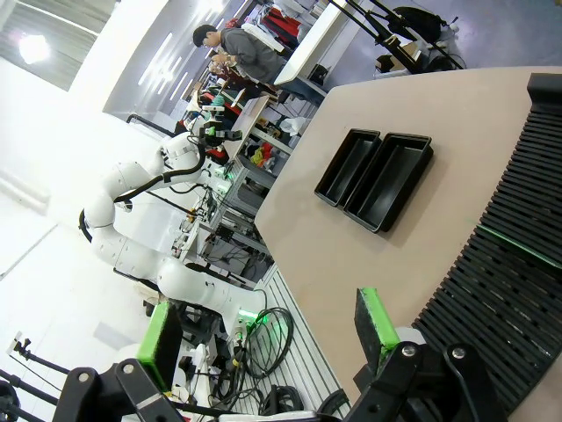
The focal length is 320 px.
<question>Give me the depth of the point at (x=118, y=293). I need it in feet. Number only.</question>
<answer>11.4</answer>
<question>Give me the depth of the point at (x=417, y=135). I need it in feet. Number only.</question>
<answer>1.7</answer>
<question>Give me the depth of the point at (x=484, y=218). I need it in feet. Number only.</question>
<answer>1.1</answer>
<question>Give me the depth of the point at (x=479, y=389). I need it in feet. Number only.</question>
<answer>0.2</answer>
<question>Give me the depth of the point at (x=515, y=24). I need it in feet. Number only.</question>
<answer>4.7</answer>
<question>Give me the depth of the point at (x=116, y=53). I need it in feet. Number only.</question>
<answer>11.0</answer>
